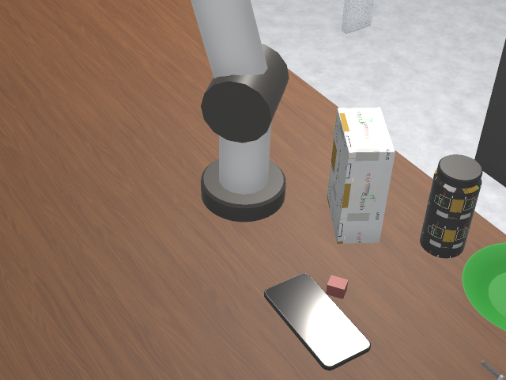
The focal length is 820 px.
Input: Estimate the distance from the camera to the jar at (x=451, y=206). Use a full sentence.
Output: Along the camera's viewing axis, the jar at (x=451, y=206) is 112.0 centimetres out.
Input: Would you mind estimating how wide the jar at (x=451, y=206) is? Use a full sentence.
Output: From the image, the width of the jar at (x=451, y=206) is estimated at 6.3 centimetres.
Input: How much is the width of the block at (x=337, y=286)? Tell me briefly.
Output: Measured across, the block at (x=337, y=286) comes to 2.7 centimetres.
